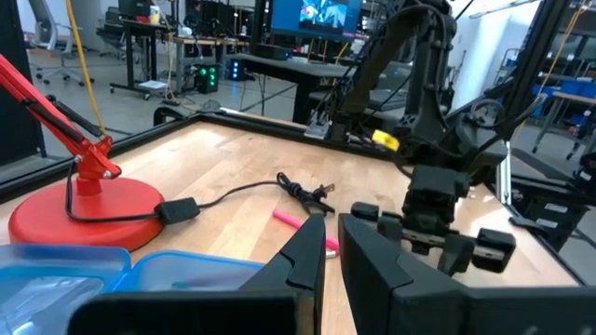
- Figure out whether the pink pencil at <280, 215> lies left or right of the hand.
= left
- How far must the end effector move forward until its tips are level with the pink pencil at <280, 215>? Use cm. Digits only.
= 29.2
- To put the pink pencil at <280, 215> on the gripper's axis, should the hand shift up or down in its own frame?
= down
